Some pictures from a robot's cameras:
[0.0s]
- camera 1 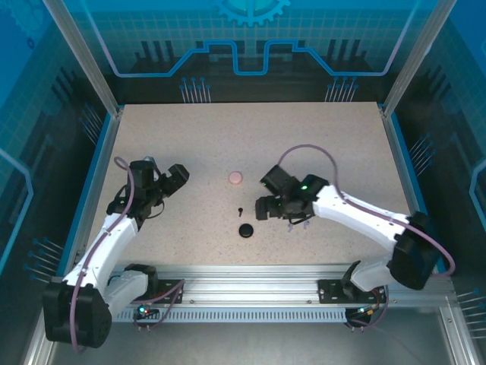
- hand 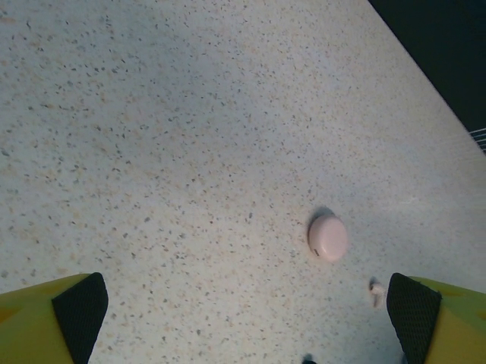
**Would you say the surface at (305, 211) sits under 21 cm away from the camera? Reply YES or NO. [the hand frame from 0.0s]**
NO

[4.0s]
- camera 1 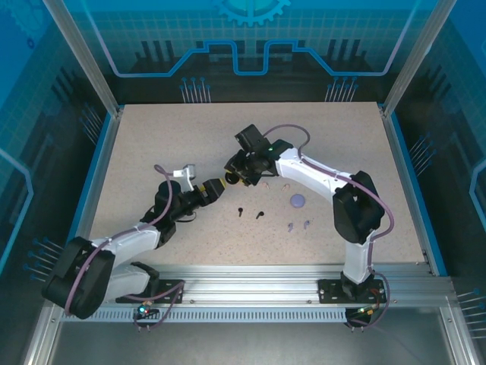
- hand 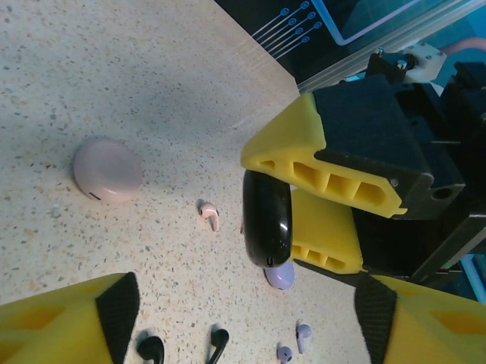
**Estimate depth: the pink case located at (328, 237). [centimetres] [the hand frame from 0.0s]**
30.2

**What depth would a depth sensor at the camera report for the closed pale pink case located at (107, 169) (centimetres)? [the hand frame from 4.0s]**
20.7

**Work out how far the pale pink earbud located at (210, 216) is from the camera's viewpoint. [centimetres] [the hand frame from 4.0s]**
30.4

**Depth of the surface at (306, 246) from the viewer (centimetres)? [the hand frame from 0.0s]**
30.9

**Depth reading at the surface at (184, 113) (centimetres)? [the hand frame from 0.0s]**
24.9

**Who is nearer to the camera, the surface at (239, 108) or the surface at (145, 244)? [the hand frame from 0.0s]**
surface at (145, 244)

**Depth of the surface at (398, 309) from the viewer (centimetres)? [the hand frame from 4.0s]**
7.1

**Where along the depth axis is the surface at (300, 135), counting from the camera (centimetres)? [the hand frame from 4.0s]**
10.4

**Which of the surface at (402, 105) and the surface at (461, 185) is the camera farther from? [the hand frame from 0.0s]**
surface at (461, 185)

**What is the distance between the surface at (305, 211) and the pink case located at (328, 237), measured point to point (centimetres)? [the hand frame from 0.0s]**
3.6

